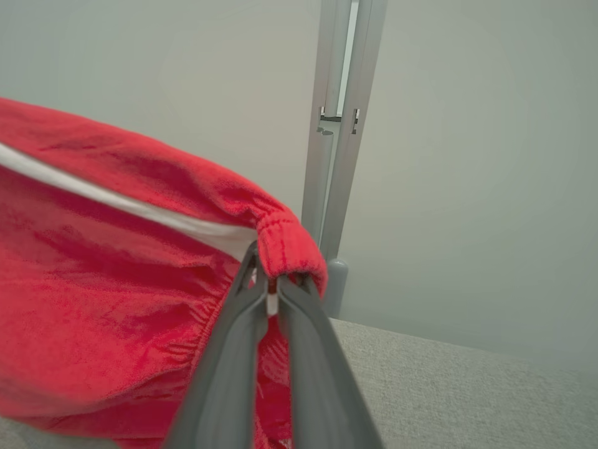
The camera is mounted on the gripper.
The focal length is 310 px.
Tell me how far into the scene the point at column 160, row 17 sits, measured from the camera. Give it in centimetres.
40.1 cm.

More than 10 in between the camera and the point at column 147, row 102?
Yes.

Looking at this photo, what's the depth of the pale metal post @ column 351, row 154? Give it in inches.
18.5 in.

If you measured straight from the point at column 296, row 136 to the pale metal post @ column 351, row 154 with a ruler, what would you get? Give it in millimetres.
85 mm.

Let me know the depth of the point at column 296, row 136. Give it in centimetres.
46.1 cm.

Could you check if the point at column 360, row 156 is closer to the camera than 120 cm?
Yes.

